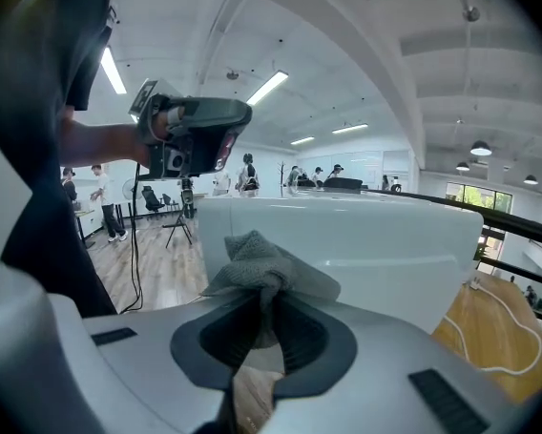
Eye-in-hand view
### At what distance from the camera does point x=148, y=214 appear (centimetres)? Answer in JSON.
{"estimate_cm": 411.4}

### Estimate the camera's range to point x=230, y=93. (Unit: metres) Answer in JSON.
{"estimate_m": 3.139}

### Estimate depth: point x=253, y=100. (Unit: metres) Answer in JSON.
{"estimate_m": 2.459}

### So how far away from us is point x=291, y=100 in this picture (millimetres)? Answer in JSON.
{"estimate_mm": 3615}

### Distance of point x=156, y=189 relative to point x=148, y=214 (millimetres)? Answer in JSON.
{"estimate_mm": 906}

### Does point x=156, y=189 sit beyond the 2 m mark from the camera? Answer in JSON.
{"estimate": true}

